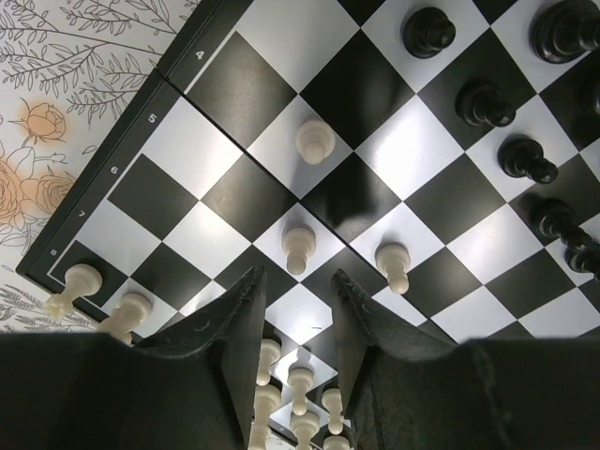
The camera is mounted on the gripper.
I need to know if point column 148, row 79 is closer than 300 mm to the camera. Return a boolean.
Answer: true
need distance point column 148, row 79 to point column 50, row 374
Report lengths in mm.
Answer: 136
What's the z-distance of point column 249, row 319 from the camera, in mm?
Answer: 125
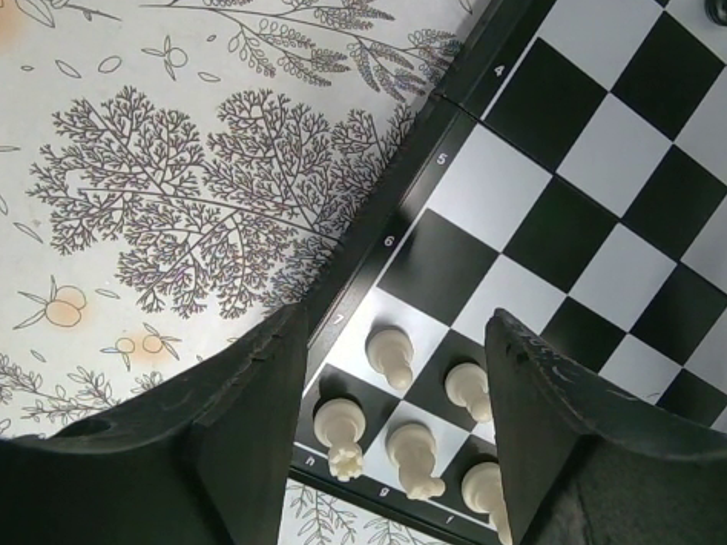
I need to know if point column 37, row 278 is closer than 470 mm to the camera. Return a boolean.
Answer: true
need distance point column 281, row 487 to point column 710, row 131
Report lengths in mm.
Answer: 184
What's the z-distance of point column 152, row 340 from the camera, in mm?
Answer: 214
